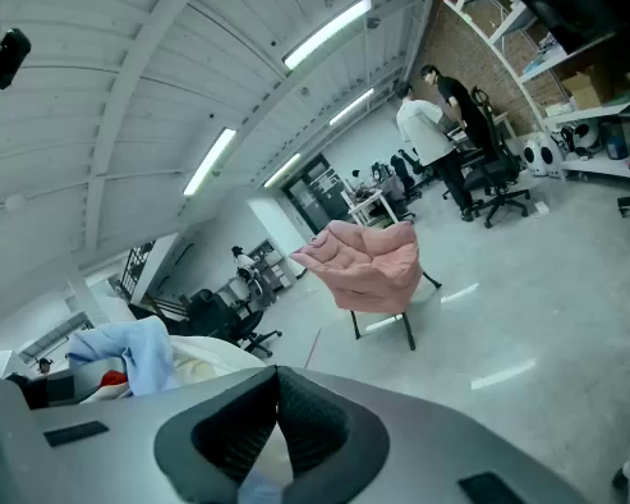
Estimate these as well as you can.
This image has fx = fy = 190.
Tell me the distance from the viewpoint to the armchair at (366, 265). 103.6 cm
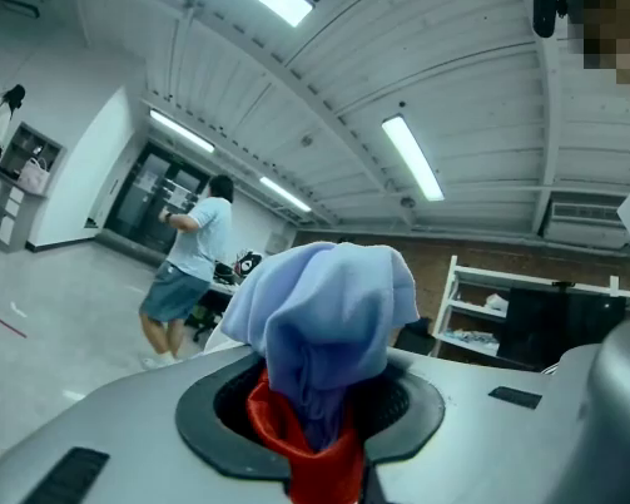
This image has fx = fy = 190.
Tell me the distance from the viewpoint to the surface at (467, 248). 252.1 cm
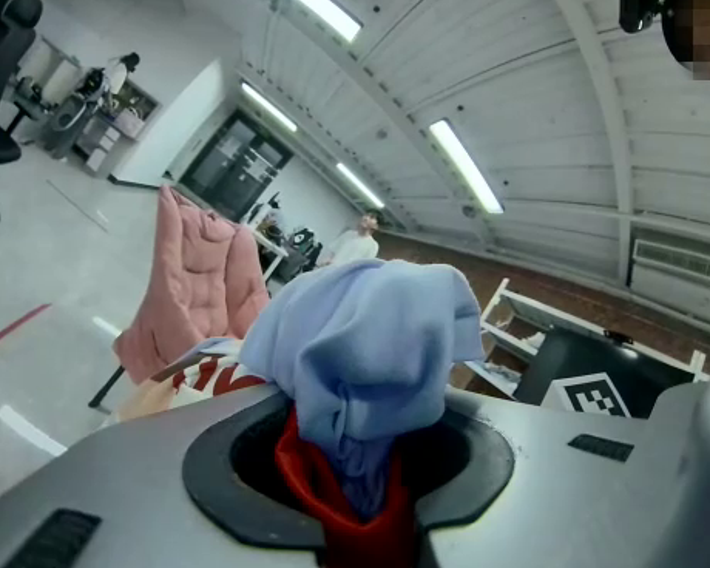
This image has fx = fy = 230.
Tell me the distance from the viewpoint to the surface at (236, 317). 97.7 cm
